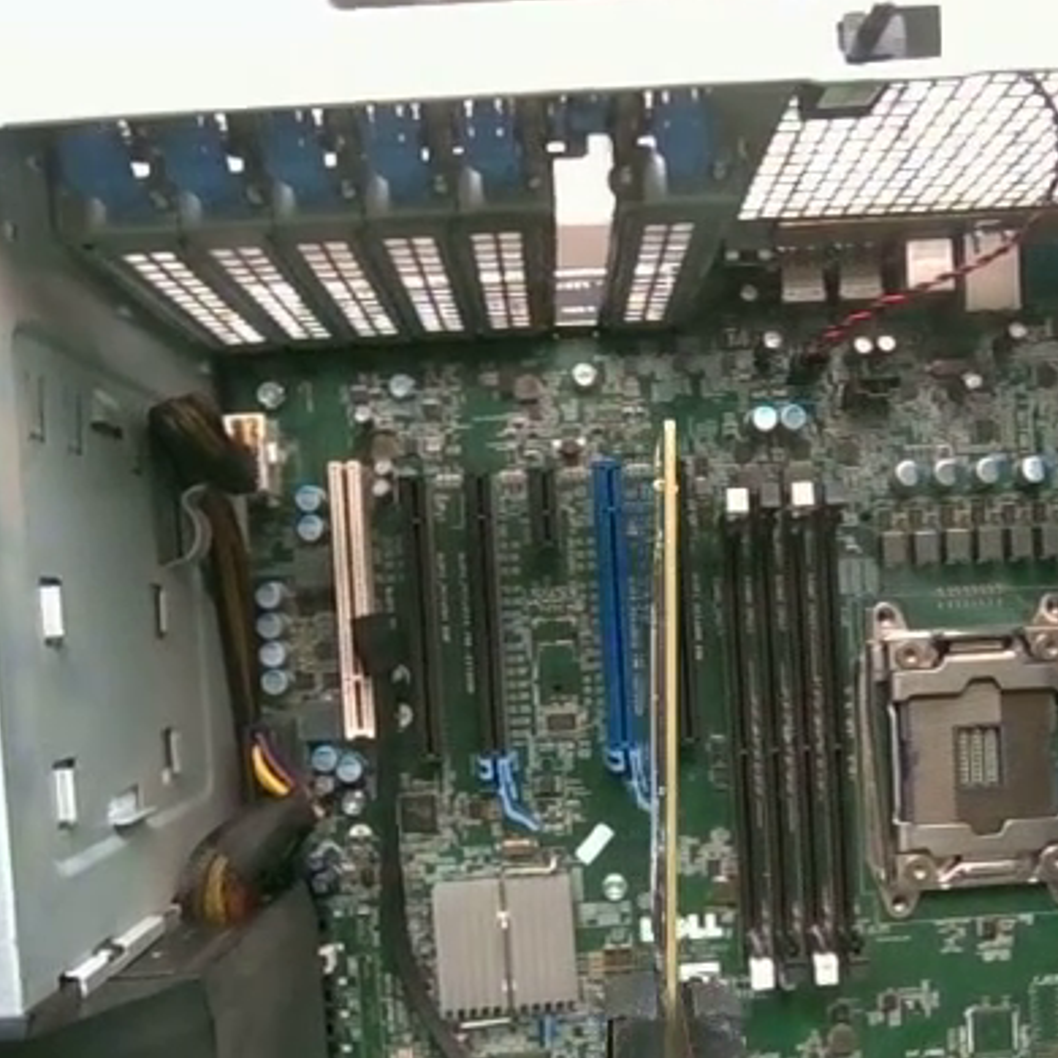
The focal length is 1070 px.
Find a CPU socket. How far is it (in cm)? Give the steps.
Pixel: (977, 725)
Opposite edges: (971, 633), (987, 885)
Apparent size = sqrt((987 - 971)^2 + (885 - 633)^2) = 253 px
True size: about 8.2 cm
Distance = focal length * true size / apparent size = 1070 * 8.2 / 253 = 34.7 cm
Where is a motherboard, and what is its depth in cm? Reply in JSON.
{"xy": [929, 839], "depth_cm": 34.4}
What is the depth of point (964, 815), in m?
0.345
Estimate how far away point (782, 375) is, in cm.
34.3
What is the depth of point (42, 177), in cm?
22.6
